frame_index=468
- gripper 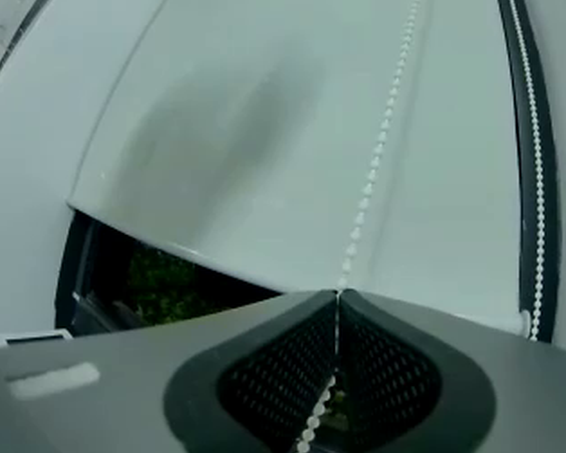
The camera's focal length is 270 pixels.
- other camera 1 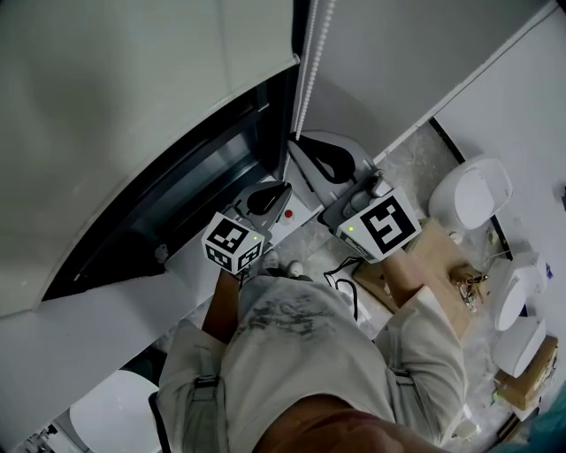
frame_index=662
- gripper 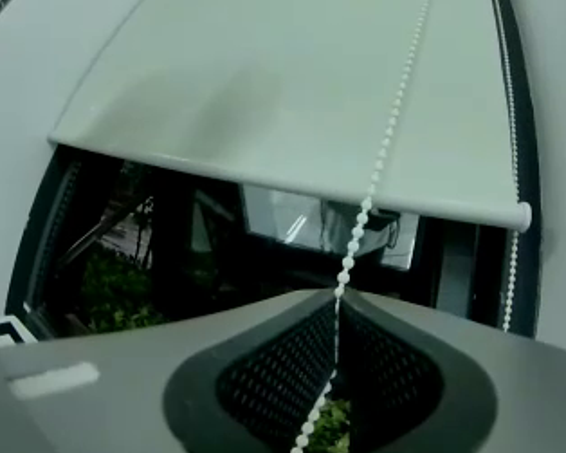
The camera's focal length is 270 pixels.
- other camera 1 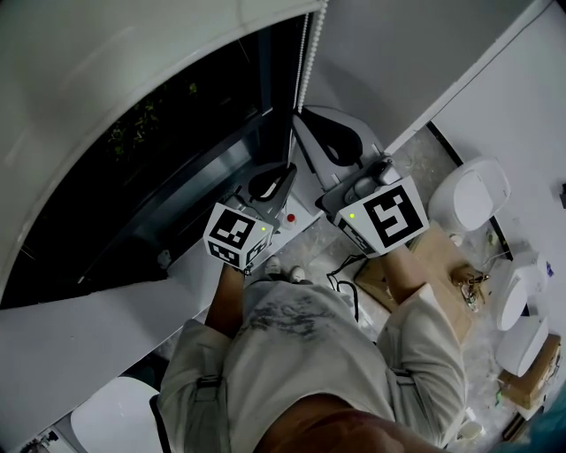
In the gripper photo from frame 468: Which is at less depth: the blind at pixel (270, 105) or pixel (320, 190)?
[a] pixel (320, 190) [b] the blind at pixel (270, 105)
[a]
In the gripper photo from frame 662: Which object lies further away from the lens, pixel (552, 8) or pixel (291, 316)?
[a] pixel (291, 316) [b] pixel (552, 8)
[b]
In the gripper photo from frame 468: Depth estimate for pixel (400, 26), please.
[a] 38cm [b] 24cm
[b]
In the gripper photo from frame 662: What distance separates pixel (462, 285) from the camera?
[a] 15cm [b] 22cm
[b]
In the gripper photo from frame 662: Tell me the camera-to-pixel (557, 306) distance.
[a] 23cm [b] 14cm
[b]
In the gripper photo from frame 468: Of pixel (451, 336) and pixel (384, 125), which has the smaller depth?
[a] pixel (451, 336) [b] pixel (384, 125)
[a]
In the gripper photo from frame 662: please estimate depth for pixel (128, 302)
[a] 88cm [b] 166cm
[a]
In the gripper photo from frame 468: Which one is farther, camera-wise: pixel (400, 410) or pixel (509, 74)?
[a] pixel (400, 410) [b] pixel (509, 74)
[b]
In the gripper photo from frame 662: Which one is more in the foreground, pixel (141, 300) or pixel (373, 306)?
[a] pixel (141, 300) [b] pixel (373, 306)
[b]
